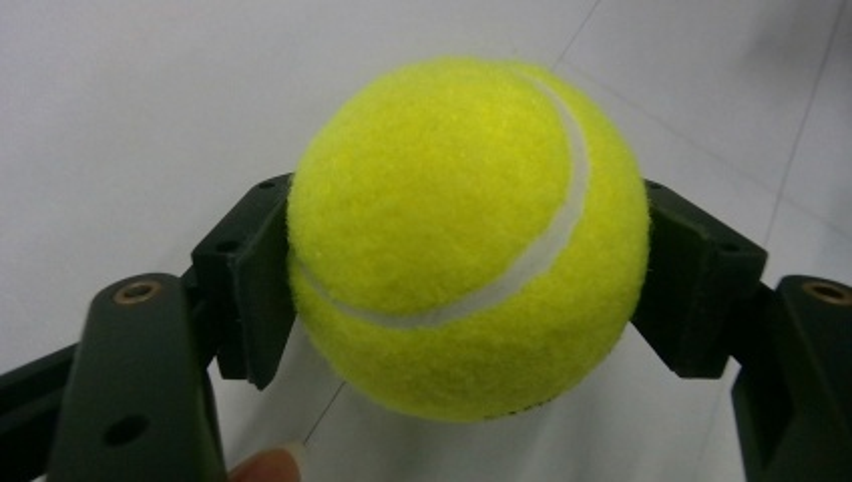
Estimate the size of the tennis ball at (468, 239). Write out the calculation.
Actual size ~ 6.1 cm
Opposite edges: (468, 59), (468, 420)
Size in the image = 420 - 59 = 361 px
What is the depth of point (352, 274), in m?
0.070
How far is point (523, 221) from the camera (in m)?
0.063
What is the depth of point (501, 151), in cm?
6.4
